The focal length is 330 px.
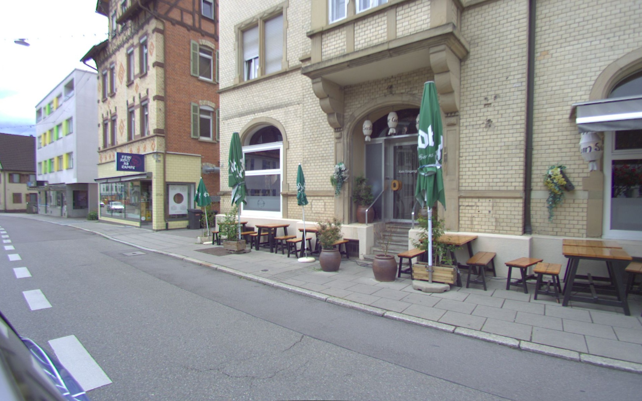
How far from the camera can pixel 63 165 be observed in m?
31.5

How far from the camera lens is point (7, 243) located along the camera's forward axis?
14063mm

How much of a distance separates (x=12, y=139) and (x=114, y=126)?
1652 inches

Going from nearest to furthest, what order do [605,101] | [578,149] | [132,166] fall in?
[605,101], [578,149], [132,166]

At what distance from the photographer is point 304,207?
1017 centimetres

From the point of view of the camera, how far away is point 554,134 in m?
6.33

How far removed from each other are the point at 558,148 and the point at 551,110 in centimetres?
73

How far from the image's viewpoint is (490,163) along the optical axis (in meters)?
6.63

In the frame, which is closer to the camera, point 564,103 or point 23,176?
point 564,103

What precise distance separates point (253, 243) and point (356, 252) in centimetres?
342

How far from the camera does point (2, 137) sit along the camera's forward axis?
48.3m

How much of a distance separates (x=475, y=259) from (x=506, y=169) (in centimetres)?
182

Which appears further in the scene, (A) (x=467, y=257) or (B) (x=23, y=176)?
(B) (x=23, y=176)

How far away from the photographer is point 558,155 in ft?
20.7

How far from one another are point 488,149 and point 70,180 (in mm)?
34686

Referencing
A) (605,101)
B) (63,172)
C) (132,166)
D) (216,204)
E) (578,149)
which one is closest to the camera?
(605,101)

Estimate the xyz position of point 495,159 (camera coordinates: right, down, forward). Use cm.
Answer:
(355, -77, 660)

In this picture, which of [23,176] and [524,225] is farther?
[23,176]

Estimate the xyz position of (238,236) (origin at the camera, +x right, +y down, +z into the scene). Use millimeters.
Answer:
(-2214, 1021, 9580)

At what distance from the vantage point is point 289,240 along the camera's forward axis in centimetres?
1030

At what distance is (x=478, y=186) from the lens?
680 centimetres

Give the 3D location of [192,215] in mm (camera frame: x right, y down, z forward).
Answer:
(-6495, 827, 17464)

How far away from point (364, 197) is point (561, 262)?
4323 mm
